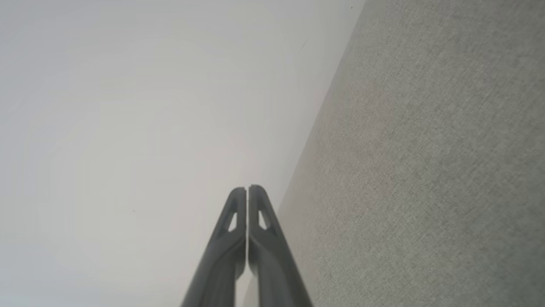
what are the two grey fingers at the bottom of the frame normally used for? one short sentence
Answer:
They're used to grasp and hold objects.
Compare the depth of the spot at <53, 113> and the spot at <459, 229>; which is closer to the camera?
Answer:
the spot at <459, 229>
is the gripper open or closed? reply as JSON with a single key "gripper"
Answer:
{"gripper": "closed"}
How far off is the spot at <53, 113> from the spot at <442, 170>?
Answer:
about 0.686 m
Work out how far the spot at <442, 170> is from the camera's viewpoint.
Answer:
about 0.187 m
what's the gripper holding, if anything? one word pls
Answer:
Nothing
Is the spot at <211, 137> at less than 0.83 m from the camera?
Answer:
yes
